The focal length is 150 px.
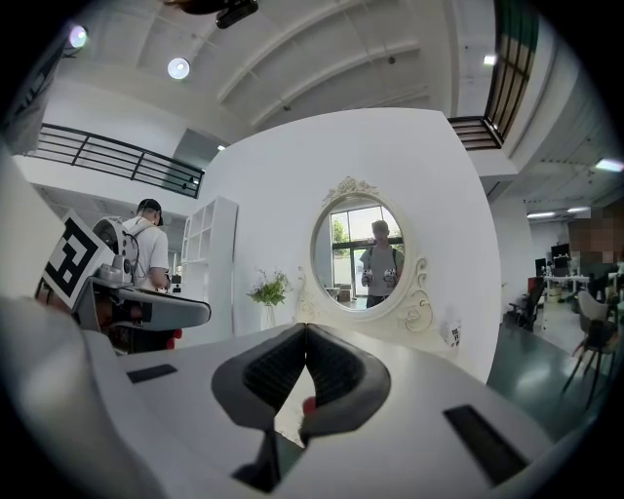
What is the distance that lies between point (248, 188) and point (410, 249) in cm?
142.9

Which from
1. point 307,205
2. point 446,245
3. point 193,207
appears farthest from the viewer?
point 193,207

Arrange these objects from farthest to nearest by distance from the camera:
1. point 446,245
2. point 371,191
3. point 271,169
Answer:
1. point 271,169
2. point 371,191
3. point 446,245

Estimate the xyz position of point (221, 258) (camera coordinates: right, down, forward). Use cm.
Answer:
(-82.8, 6.7, 128.2)

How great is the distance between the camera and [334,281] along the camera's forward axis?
2.391 ft

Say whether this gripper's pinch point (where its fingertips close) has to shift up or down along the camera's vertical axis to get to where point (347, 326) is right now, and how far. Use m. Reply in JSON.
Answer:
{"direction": "down", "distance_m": 0.298}

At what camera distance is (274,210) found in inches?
40.86

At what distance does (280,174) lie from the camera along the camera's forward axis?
1066 mm

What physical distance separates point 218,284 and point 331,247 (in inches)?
43.83

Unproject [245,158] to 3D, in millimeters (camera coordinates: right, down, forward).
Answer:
(-770, -1128, 1526)

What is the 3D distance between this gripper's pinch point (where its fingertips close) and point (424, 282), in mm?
613

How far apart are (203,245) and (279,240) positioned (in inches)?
38.39

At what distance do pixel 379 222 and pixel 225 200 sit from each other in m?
1.432

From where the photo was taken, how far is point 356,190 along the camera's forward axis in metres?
0.678

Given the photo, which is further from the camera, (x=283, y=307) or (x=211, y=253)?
(x=211, y=253)

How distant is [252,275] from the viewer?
1.128m

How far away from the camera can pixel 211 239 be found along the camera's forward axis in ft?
3.984

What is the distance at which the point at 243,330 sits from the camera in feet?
3.778

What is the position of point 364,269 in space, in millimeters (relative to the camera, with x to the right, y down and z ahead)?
(256, 83, 659)

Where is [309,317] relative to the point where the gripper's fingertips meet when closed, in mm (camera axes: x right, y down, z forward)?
(9, 295, 636)

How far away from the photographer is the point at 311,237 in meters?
0.794

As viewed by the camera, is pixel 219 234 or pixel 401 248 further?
pixel 219 234

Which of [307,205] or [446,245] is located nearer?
[446,245]

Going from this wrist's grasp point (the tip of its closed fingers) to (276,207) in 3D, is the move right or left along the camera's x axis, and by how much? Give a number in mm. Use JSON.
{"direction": "left", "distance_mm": 229}

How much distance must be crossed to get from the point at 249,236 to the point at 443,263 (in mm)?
1273

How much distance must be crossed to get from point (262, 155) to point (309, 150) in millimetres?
639

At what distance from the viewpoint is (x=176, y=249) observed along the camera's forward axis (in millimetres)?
3607
